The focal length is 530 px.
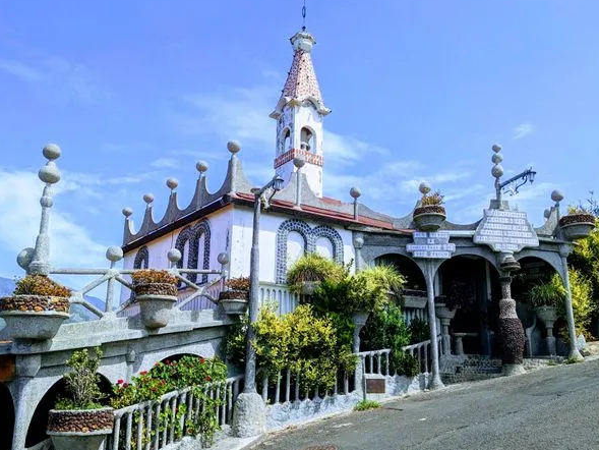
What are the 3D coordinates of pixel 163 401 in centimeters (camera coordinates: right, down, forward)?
(-245, 317, 949)

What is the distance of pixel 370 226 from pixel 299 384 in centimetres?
614

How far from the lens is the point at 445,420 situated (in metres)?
9.79

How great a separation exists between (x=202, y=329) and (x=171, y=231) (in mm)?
7281

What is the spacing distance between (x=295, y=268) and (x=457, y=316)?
727 centimetres

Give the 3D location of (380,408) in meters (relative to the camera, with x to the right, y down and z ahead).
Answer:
(1.90, 4.29, 12.32)

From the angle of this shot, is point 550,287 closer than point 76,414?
No

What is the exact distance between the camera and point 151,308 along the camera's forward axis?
9885mm

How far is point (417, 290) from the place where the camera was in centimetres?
1612

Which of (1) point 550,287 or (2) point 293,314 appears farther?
(1) point 550,287

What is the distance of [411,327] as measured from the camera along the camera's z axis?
15.6 m

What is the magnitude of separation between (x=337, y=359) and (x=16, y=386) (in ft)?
22.7

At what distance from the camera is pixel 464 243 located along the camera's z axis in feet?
54.1

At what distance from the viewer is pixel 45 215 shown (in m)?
8.51

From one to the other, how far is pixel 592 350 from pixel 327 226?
8.80 meters

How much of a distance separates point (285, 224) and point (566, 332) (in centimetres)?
947

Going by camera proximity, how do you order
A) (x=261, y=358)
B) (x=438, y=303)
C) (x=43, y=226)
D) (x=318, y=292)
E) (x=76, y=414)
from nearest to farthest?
(x=76, y=414) → (x=43, y=226) → (x=261, y=358) → (x=318, y=292) → (x=438, y=303)

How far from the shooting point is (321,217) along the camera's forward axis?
1594 centimetres

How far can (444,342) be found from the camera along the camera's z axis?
16349 millimetres

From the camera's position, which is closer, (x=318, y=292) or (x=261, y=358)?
(x=261, y=358)

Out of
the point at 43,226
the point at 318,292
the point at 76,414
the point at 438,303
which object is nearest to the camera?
the point at 76,414

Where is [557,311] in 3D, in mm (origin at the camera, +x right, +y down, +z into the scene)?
(8055, 2682, 16549)

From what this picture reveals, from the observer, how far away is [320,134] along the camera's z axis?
2517 centimetres
